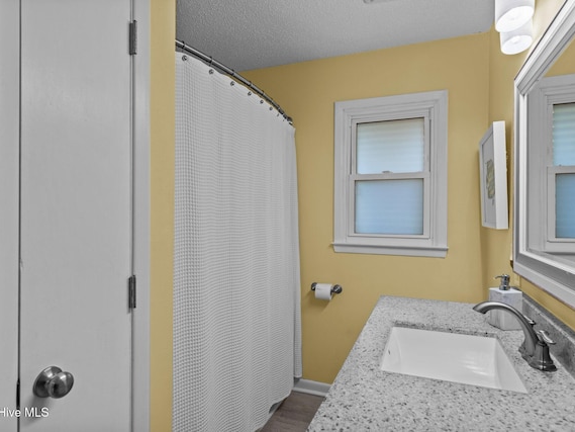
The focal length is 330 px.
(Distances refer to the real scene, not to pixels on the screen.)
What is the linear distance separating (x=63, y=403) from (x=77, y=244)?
1.27 feet

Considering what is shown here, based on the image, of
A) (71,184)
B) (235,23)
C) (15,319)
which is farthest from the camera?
(235,23)

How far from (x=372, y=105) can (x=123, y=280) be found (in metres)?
2.06

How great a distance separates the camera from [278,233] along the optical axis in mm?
2232

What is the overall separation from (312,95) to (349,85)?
0.28m

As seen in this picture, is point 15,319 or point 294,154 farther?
point 294,154

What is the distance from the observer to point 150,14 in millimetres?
1076

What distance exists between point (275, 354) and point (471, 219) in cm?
156

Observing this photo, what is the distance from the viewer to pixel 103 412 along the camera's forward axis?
2.96ft

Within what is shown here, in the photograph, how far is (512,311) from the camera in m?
1.08

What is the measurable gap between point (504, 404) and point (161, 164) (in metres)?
1.21

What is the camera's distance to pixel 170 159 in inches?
46.1

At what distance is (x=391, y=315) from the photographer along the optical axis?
1.65 metres

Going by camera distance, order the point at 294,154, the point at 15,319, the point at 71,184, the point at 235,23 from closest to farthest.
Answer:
the point at 15,319 < the point at 71,184 < the point at 235,23 < the point at 294,154

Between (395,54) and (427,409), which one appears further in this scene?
(395,54)

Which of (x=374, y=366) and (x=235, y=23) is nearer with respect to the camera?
(x=374, y=366)

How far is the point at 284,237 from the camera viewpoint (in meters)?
2.33

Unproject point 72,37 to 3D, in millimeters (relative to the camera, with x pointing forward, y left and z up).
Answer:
(832, 548, 453)

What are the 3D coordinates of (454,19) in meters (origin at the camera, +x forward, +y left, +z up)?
(2.04, -1.01, 1.19)

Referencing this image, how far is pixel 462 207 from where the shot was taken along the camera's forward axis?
223cm

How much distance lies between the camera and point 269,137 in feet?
6.89

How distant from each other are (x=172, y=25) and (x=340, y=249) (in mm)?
1807

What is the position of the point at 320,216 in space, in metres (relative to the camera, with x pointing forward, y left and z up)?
(2.57, -0.26, 0.00)
